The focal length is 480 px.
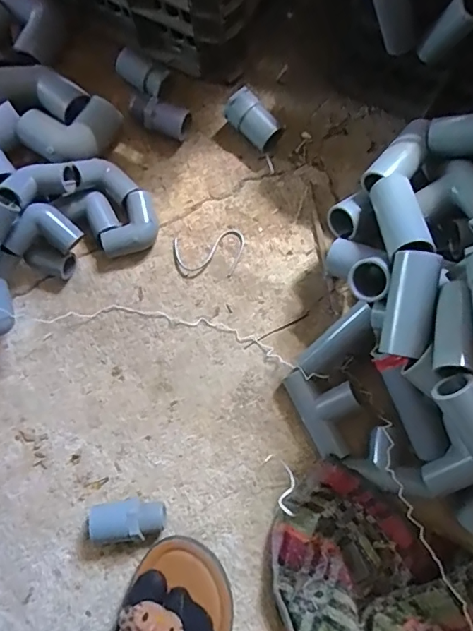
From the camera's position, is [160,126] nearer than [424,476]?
No

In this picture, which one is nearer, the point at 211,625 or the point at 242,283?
the point at 211,625

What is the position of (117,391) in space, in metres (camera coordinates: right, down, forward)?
(-0.116, 0.074, 0.473)

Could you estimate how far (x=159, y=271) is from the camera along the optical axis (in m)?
0.496

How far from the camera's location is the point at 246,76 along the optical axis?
53.7cm

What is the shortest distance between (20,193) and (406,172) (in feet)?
1.134

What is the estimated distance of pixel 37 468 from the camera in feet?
1.515

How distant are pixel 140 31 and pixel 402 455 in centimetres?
50.8

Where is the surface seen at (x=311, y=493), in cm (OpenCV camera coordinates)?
(6.9, 16.2, 44.1)

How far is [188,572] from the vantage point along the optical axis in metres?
0.422

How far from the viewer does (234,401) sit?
470 millimetres

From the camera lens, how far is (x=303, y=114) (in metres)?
0.531

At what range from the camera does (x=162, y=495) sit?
45.7 cm

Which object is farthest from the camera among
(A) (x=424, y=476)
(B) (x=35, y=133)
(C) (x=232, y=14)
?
(B) (x=35, y=133)

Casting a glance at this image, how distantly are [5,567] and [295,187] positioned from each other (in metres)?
0.465

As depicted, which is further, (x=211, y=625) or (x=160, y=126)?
(x=160, y=126)

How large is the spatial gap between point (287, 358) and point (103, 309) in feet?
0.629

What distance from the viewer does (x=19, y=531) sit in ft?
1.488

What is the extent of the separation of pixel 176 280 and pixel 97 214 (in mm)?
102

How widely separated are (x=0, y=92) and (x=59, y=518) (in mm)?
435

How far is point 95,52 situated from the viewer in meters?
0.551

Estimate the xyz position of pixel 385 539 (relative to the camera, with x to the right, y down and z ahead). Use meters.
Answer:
(0.131, 0.198, 0.427)

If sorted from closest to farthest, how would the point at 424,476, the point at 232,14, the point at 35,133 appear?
the point at 424,476, the point at 232,14, the point at 35,133
